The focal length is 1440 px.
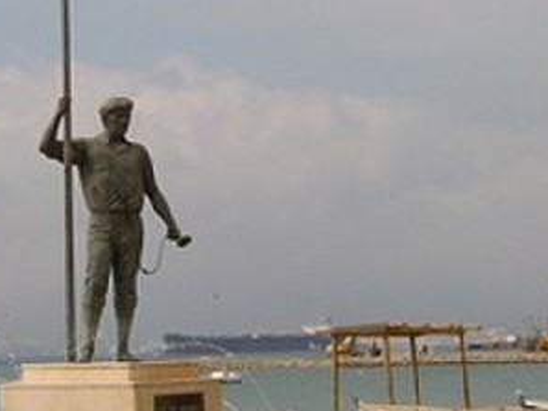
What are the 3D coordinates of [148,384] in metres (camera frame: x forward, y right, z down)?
(12.59, -1.10, 1.57)

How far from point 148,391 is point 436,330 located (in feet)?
70.7

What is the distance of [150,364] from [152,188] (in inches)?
86.0

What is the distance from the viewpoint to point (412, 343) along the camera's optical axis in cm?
3764

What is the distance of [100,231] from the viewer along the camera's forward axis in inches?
553

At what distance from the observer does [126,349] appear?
539 inches

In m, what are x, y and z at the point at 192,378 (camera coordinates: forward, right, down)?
(13.28, -0.75, 1.60)

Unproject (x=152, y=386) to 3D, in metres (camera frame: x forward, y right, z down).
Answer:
(12.60, -1.07, 1.59)

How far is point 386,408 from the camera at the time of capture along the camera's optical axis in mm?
35699

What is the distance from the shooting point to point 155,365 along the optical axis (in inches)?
510

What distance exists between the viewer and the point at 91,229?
14.1 metres

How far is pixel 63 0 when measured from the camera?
1402 centimetres

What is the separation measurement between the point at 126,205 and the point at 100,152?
1.90 ft

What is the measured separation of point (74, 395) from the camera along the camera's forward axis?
1254cm

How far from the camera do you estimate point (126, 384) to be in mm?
12429
